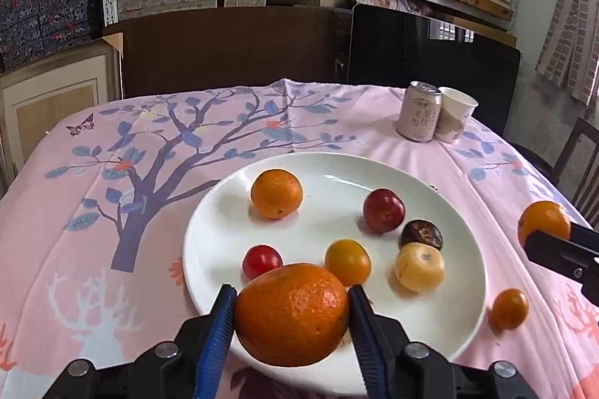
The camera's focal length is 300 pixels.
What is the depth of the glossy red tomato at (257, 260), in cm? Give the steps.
Actual span ≈ 2.9 cm
Edges: (241, 268), (277, 251)
Span in the image = √((277 − 241)² + (268 − 251)²) = 40 px
Depth = focal length × actual span ÷ span in the image = 300 × 2.9 ÷ 40 = 21.8 cm
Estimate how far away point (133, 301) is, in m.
0.22
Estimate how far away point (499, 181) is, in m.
0.38
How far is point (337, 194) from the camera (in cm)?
32.3
